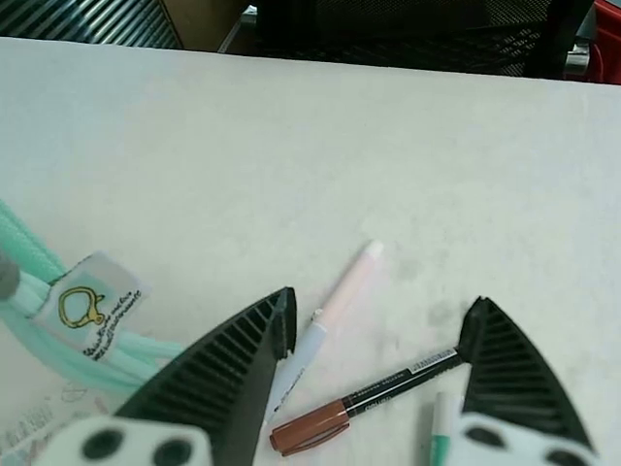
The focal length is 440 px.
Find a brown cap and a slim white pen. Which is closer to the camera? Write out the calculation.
Brown cap: at (324, 422), depth ≈ 22.2 cm
Slim white pen: at (350, 285), depth ≈ 27.5 cm
Comparison: 22.2 < 27.5
Answer: brown cap
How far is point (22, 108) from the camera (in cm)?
40.3
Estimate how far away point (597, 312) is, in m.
0.260
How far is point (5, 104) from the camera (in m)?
0.409
